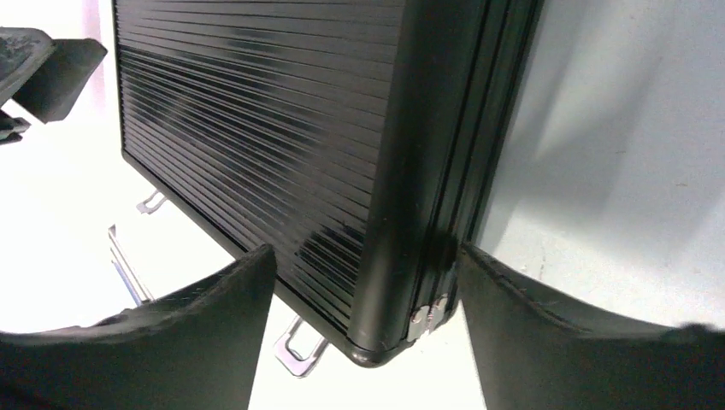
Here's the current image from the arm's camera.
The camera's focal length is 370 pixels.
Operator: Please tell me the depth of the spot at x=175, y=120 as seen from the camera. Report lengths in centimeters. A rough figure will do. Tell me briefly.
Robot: Approximately 22 centimetres.
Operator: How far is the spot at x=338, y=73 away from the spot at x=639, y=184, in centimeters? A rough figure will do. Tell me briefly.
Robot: About 11 centimetres.
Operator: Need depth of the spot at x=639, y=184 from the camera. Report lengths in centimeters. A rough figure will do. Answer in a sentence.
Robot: I'd estimate 12 centimetres.
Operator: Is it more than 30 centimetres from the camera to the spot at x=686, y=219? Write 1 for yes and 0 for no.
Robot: 0
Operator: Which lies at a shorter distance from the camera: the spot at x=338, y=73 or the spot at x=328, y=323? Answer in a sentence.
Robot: It's the spot at x=338, y=73.
